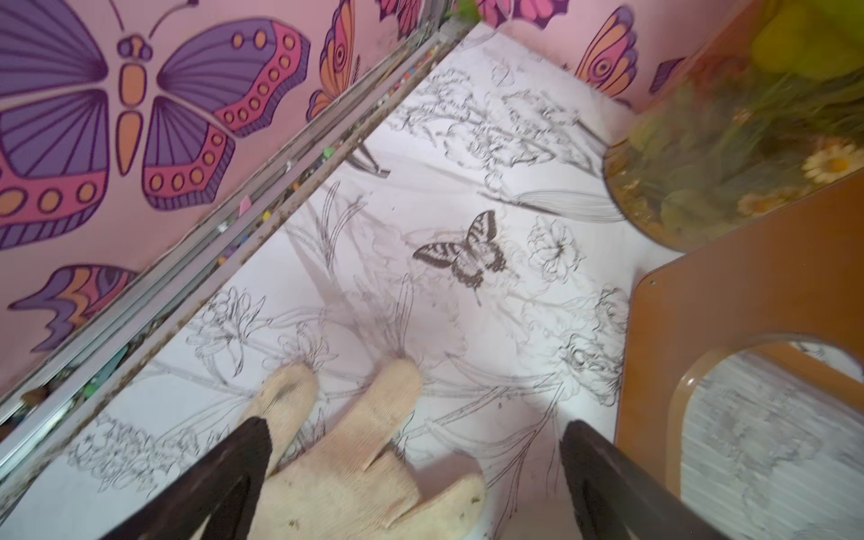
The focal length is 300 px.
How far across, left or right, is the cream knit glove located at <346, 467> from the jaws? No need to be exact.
4cm left
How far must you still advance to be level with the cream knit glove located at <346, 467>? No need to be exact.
4cm
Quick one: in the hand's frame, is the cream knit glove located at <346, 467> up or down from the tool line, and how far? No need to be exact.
9cm down
